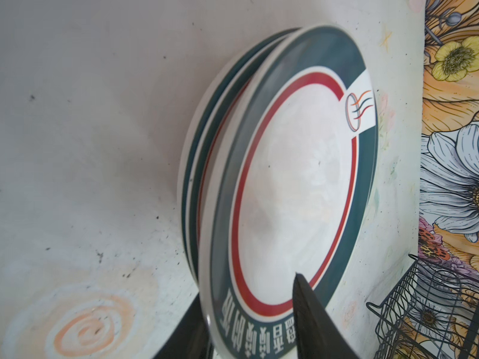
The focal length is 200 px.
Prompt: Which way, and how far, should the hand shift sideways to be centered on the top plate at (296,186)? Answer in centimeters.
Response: That's 3.0 cm to the right.

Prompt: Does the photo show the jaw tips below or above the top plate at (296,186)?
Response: In the photo, the jaw tips are below the top plate at (296,186).

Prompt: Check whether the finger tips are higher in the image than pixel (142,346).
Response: Yes.

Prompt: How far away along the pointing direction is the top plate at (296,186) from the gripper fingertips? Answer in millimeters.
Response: Roughly 63 mm ahead of the tips.

